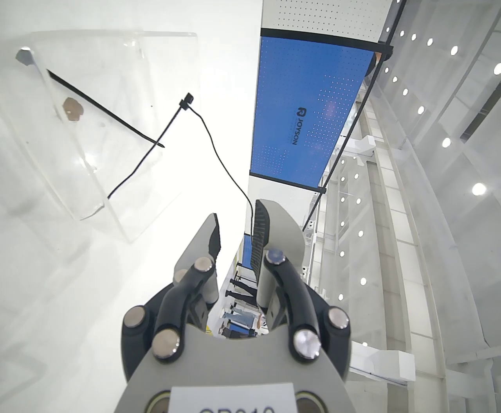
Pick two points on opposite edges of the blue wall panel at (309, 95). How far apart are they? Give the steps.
Physical size ≈ 146.9 cm
Edge pixels: (297, 183), (317, 42)
Size in pixels = √((317 - 297)² + (183 - 42)²) = 142 px
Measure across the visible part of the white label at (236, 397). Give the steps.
Physical size ≈ 3.2 cm
Edge pixels: (170, 397), (295, 397)
Size in pixels = 295 - 170 = 125 px
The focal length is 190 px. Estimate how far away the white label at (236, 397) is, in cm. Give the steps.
Distance = focal length × physical size / size in pixels = 190 × 3.2 / 125 = 4.9 cm
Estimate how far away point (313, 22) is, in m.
1.26
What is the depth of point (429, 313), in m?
3.46
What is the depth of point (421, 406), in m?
2.62
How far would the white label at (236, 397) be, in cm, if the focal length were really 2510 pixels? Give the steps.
Distance = focal length × physical size / size in pixels = 2510 × 3.2 / 125 = 64.3 cm
